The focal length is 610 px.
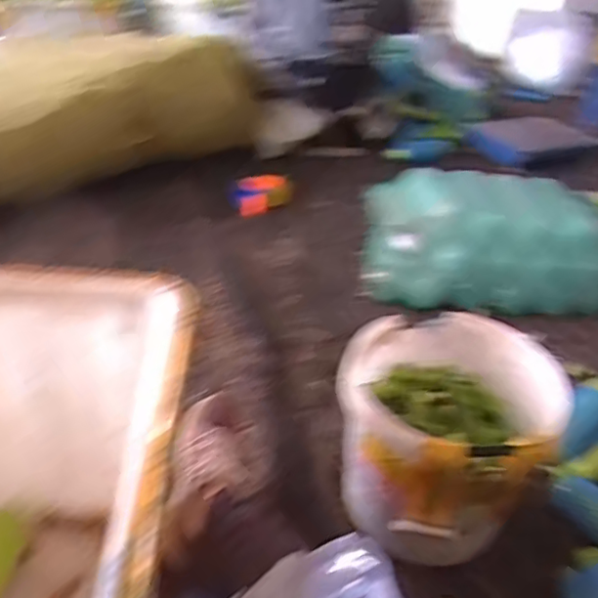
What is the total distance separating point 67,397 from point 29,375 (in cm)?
5.0

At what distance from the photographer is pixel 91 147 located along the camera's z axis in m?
1.747

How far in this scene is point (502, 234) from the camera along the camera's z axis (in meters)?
1.260

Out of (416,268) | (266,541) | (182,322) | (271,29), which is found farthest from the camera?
(271,29)

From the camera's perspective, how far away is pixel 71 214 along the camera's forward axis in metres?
1.841

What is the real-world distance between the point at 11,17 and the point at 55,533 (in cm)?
193.3

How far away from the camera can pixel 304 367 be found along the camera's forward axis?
1.138 m

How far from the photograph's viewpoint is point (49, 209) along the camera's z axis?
5.952 feet

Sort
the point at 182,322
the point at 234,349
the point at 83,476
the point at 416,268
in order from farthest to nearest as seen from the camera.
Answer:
the point at 416,268
the point at 234,349
the point at 83,476
the point at 182,322

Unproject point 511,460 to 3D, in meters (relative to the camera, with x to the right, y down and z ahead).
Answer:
(0.239, 0.182, 0.686)

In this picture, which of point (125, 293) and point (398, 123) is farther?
point (398, 123)

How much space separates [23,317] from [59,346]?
0.162 ft

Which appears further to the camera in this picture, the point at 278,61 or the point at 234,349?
the point at 278,61

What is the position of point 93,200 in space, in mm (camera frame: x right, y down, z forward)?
(-616, -294, 1824)

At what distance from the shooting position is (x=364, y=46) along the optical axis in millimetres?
1802

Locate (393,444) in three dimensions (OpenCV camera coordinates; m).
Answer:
(0.108, 0.167, 0.699)

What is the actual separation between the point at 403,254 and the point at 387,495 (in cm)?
69.1

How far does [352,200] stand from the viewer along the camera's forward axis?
1.573 m

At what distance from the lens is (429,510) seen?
72.9cm

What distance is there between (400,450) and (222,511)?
0.218 m

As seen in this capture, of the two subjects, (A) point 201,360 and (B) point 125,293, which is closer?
(B) point 125,293

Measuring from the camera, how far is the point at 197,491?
75.0cm

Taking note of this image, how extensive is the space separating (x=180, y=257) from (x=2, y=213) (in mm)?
671
